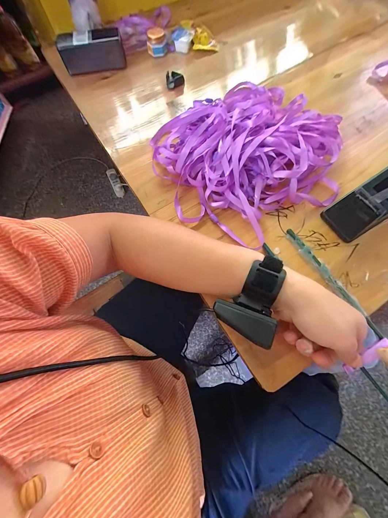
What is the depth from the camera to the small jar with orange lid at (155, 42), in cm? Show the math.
Edges: (155, 27), (157, 57)
Physical span parallel to the image plane ≈ 6.7 cm
Span in the image = √((157 - 155)² + (57 - 27)²) = 30 px
Focal length ≈ 210 px
Depth = focal length × physical span / span in the image = 210 × 6.7 / 30 = 46.9 cm
